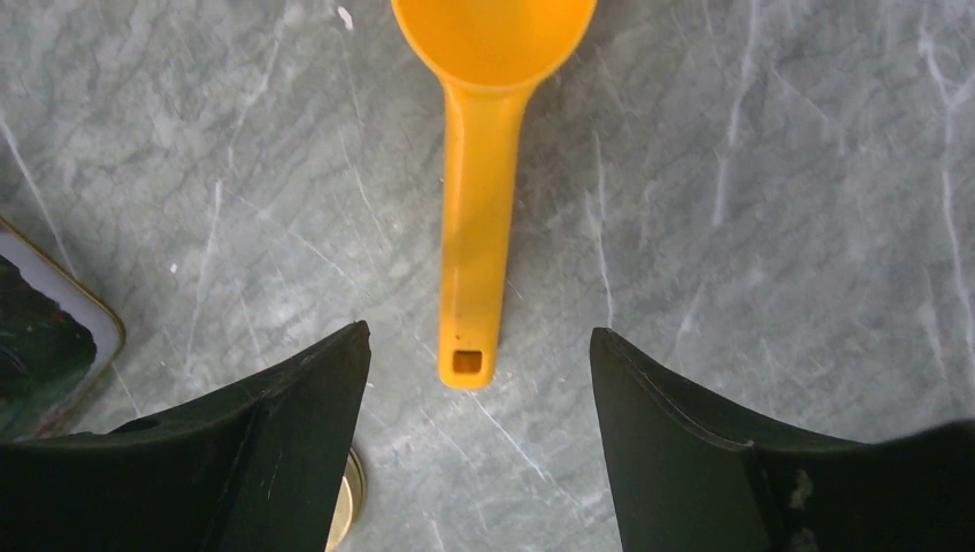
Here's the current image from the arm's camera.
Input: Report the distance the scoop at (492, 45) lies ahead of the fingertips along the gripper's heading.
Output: around 64 mm
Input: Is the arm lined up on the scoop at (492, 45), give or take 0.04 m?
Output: nope
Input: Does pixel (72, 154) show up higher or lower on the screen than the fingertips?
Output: higher
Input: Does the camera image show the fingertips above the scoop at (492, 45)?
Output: nope
